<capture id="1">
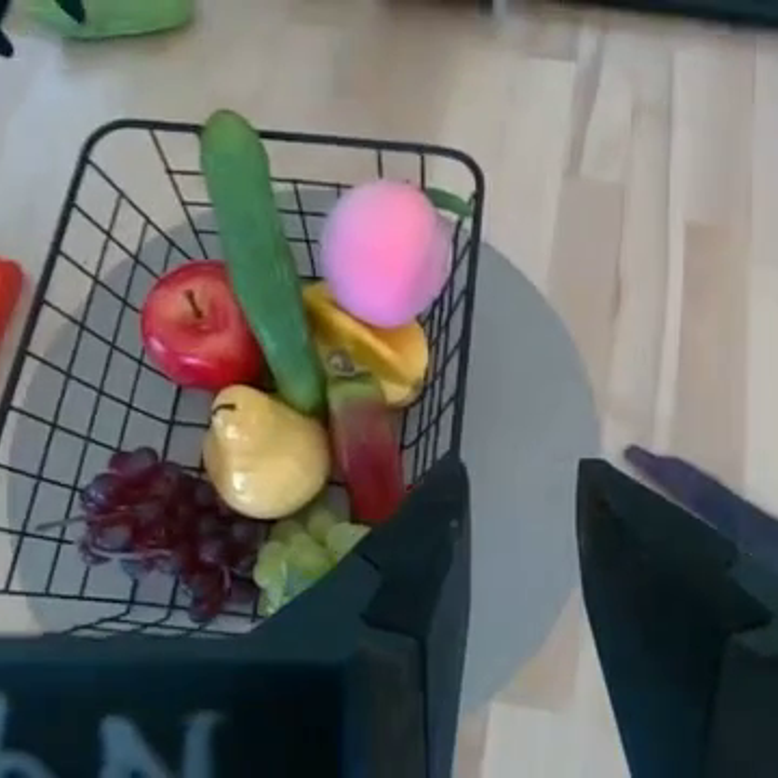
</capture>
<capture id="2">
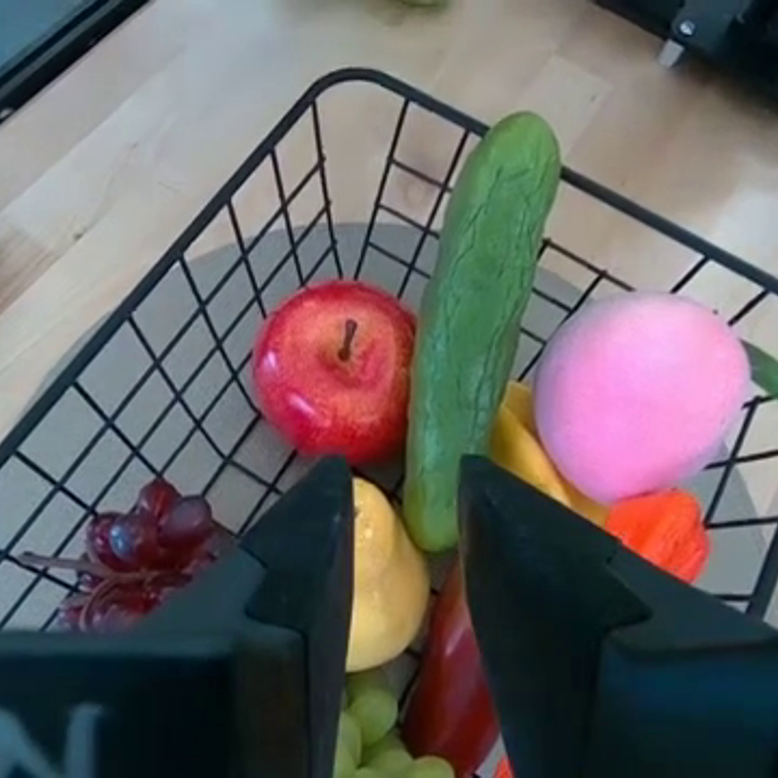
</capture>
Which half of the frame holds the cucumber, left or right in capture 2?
right
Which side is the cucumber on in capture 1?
left
